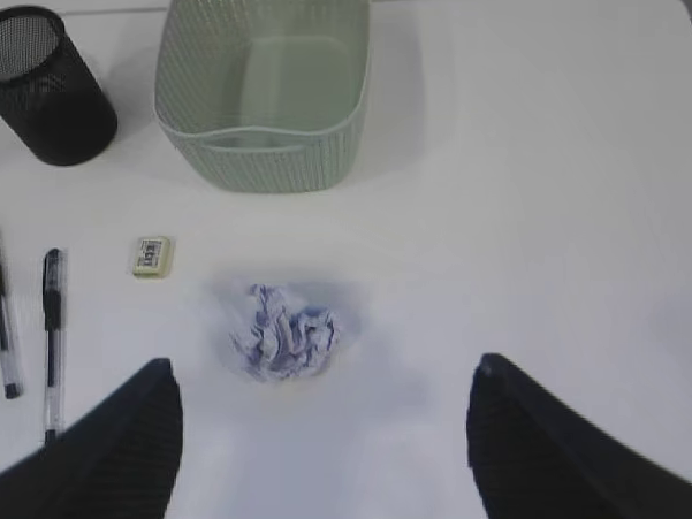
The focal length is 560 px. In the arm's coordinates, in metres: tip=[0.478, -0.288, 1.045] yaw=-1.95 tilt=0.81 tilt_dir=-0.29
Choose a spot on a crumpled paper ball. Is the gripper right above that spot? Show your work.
Crumpled paper ball: at (283, 331)
Where the gripper would land: (351, 445)
Error right in the image ≈ -0.040 m
Error up in the image ≈ 0.069 m
Image right, in the arm's axes = (cos(yaw), sin(yaw)) = (cos(-1.95), sin(-1.95)) = (-0.370, -0.929)
Image up, in the arm's axes = (-sin(yaw), cos(yaw)) = (0.929, -0.370)
Move = error right × image right + error up × image up = -0.040 × (-0.370, -0.929) + 0.069 × (0.929, -0.370) = (0.079, 0.012) m
Goal = tip + move = (0.478, -0.288) + (0.079, 0.012) = (0.557, -0.276) m
Length of the move = √(0.079² + 0.012²) = 0.080 m
Lined up (within 0.02 m)? 0.080 ≥ 0.02, so no
